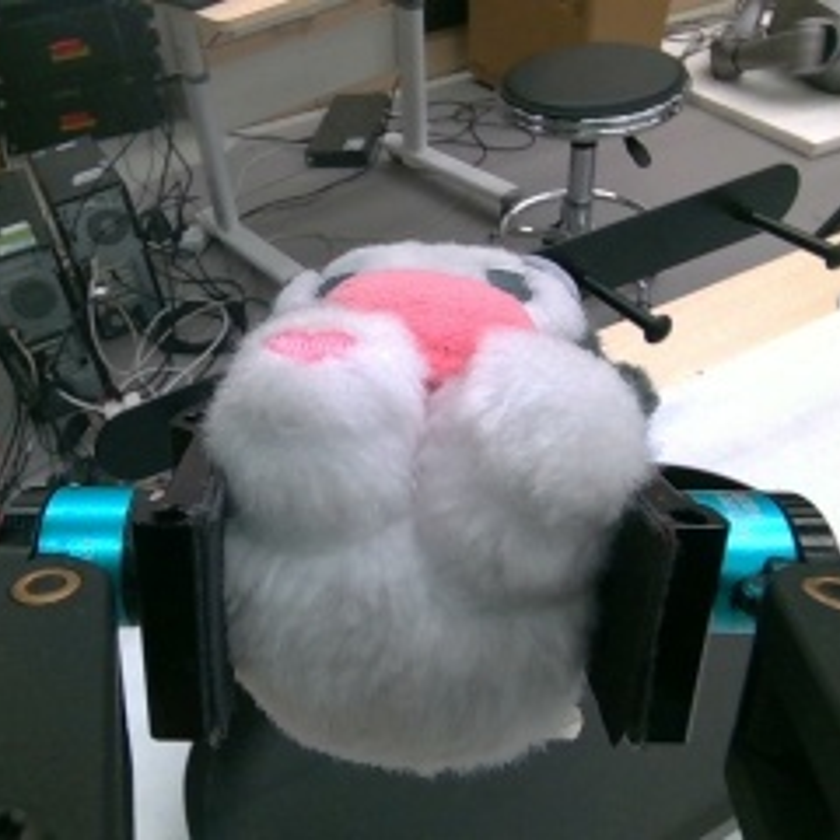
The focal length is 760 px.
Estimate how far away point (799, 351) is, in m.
0.469
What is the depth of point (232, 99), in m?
1.711
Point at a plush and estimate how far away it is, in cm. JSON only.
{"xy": [428, 421], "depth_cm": 8.6}
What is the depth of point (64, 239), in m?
1.511
